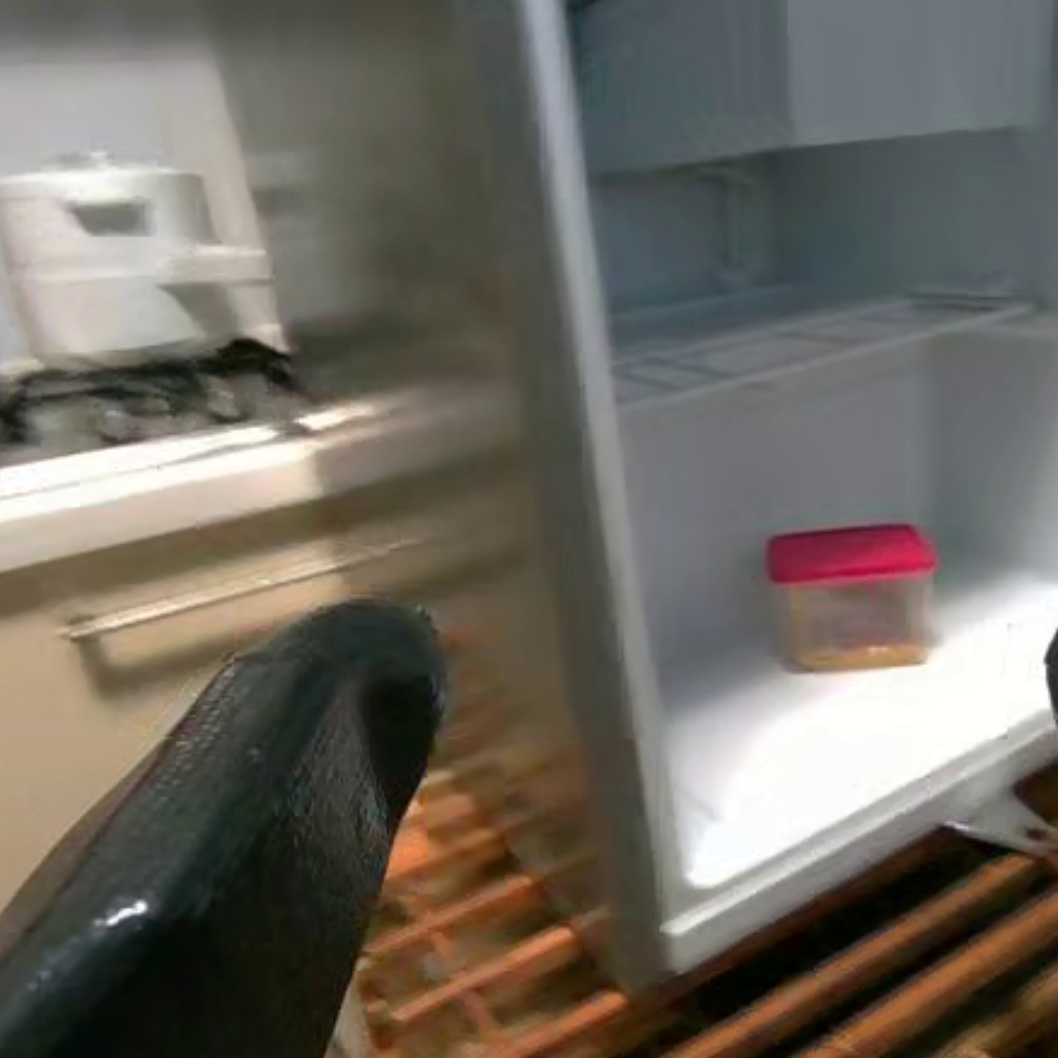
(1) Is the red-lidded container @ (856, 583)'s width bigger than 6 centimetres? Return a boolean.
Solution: true
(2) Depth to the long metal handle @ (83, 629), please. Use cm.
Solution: around 66.0 centimetres
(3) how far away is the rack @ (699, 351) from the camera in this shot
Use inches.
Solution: around 21.9 inches
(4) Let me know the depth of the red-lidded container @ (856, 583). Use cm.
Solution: around 54.0 centimetres
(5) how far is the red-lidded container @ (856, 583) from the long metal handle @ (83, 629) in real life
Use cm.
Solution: around 51.5 centimetres
